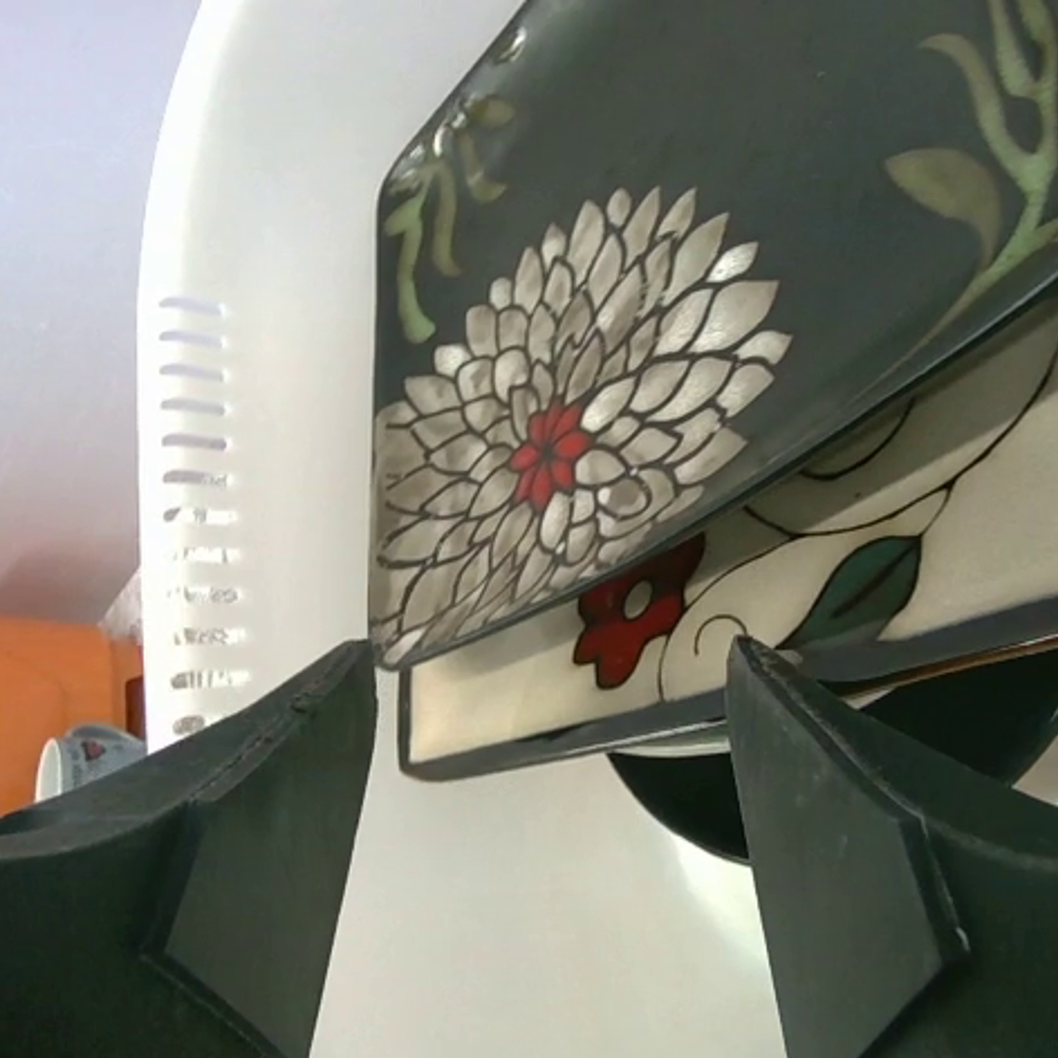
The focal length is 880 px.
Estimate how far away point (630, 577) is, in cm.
18.7
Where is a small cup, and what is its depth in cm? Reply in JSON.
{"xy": [90, 752], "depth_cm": 54.9}
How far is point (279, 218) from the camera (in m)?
0.304
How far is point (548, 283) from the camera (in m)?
0.224
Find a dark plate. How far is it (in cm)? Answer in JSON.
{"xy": [687, 234], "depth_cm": 18.8}
